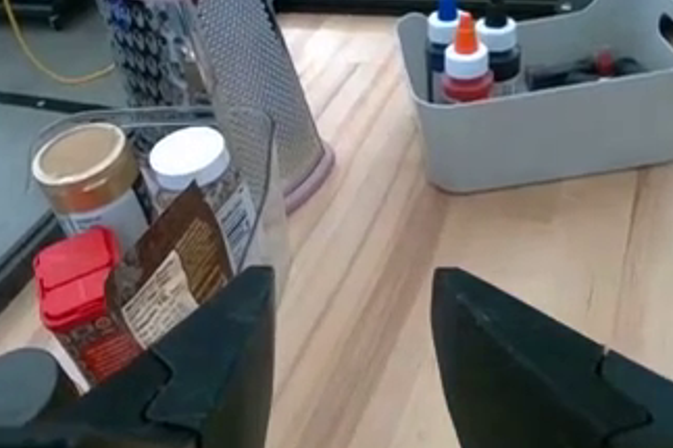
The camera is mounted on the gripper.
Toward which side of the photo does the white basket at (607,126) have to be moved to sit in line with the gripper? Return JSON.
Answer:
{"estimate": "left"}
Pretend the robot grabs the jar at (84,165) and brings it to the white basket at (607,126). Does the gripper carry it left or right in the frame? Return JSON.
Answer:
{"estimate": "right"}
